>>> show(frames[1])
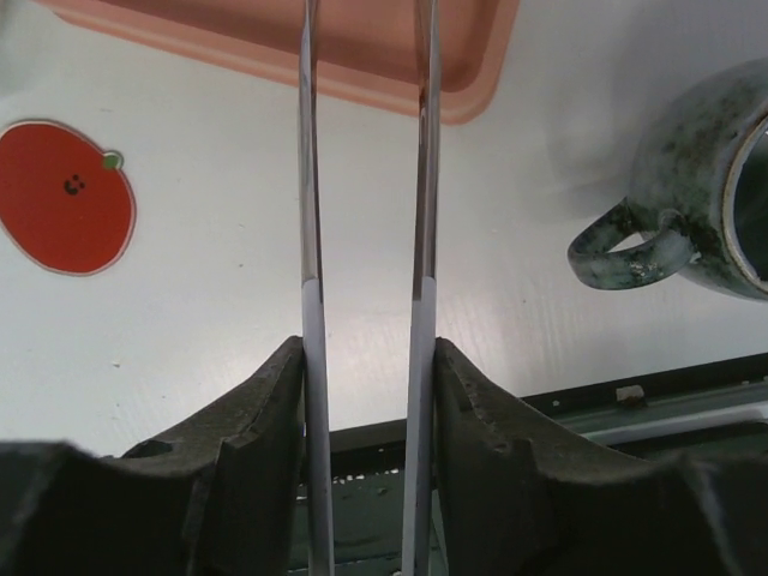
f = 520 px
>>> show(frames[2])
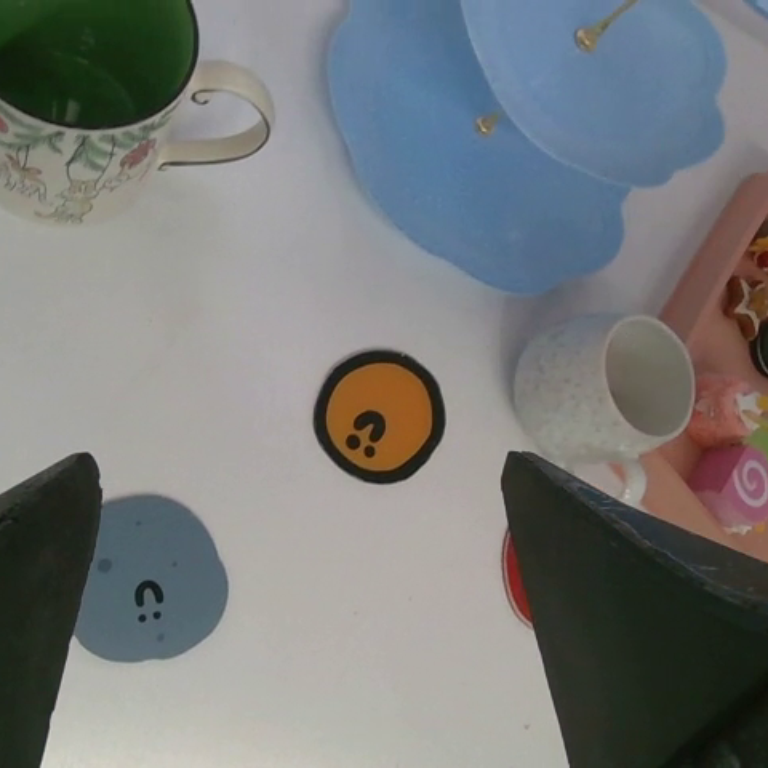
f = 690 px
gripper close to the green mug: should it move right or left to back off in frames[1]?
Left.

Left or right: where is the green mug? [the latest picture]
Left.

